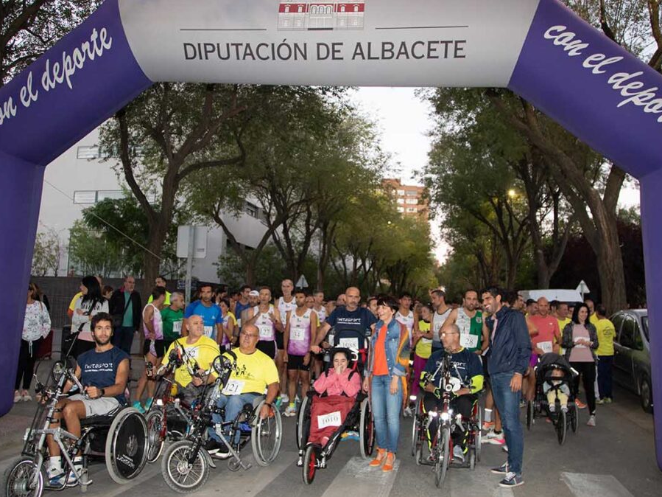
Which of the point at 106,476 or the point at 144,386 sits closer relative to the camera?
the point at 106,476

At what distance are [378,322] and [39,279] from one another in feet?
97.7

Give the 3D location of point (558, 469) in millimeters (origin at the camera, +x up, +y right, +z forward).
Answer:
(-2517, 2597, 7433)

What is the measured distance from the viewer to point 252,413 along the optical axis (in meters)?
6.80

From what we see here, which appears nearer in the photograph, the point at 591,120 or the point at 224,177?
the point at 591,120

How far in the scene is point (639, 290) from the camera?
136ft

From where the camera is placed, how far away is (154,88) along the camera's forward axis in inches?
720

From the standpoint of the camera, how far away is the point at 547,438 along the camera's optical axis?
9236 millimetres

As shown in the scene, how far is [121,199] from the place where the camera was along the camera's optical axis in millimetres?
37842

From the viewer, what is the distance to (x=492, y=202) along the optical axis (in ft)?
113

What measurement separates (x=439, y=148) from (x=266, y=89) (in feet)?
48.4

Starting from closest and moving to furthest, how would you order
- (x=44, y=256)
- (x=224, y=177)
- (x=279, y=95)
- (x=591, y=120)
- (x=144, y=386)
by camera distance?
(x=591, y=120)
(x=144, y=386)
(x=279, y=95)
(x=224, y=177)
(x=44, y=256)

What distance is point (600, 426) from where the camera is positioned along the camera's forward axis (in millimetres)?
10151

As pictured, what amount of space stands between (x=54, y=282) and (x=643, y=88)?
31.0 m

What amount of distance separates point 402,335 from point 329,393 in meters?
1.08

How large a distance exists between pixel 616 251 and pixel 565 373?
32.3 ft

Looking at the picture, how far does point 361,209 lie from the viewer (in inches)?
1444

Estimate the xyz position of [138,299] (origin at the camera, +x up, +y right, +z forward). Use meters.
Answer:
(-0.86, -3.30, 11.22)

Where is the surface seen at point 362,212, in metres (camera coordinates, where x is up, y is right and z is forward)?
(2.03, 1.80, 37.11)

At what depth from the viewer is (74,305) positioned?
34.4ft

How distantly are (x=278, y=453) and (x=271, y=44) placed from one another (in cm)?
481

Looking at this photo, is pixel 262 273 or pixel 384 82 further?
pixel 262 273

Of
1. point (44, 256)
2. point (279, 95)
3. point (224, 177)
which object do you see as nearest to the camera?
point (279, 95)
